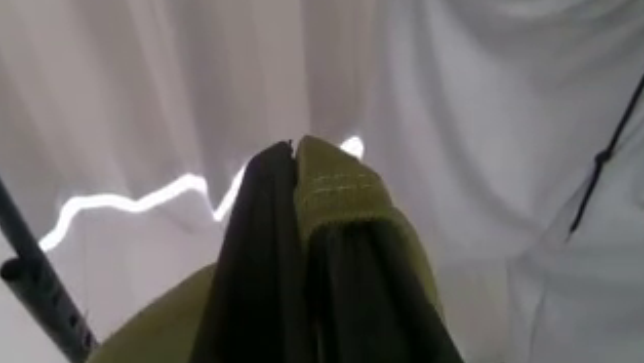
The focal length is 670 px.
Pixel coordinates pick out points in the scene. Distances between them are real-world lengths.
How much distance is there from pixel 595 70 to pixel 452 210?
21.5cm

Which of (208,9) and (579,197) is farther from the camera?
(208,9)

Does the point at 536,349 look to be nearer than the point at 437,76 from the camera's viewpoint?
No

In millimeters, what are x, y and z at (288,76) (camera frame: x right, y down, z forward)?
(-69, -205, 1312)

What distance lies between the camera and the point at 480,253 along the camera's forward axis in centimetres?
72.7

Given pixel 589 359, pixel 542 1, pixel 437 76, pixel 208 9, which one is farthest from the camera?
pixel 208 9

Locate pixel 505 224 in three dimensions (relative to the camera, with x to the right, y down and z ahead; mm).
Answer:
(178, 43, 682)

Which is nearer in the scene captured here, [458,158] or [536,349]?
[458,158]

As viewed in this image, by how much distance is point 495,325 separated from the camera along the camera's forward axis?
50.97 inches

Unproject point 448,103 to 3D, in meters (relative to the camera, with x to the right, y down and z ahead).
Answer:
(0.112, -0.070, 0.620)

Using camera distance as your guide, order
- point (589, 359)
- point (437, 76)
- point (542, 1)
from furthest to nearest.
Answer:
point (589, 359), point (437, 76), point (542, 1)

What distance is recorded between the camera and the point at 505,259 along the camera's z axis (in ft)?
2.355

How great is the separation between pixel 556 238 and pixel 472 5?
0.818ft

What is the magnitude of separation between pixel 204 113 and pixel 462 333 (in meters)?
0.651

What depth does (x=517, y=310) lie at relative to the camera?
86.3 cm

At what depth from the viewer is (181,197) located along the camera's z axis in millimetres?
1512

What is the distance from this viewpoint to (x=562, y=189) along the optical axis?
618mm

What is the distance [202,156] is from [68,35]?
0.401m

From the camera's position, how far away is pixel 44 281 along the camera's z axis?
0.576 metres

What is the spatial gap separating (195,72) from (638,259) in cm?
82.8

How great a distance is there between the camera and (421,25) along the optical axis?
581 mm

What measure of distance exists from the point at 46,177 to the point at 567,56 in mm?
1127

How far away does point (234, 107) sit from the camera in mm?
1332
